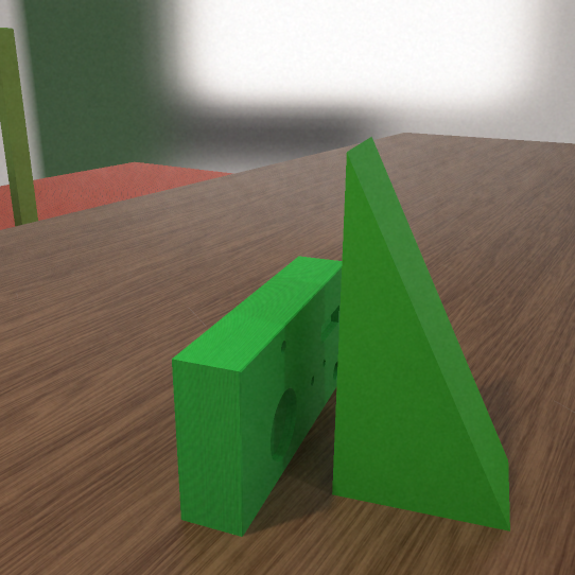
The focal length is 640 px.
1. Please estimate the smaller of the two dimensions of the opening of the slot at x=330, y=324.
1.0 cm
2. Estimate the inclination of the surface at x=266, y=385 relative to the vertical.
0°
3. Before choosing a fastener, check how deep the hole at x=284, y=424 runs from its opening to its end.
0.5 cm
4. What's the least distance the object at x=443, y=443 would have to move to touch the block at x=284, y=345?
2.1 cm
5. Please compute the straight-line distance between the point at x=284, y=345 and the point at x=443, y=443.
6.9 cm
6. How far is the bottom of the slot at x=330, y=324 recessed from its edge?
0.4 cm
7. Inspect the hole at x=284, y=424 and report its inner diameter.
3.0 cm
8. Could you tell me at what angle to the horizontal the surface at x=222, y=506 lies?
90°
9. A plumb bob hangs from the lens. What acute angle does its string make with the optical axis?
70°
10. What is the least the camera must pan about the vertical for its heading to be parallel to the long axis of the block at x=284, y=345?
20°
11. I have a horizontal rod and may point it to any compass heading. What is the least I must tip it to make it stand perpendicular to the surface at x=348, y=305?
0°
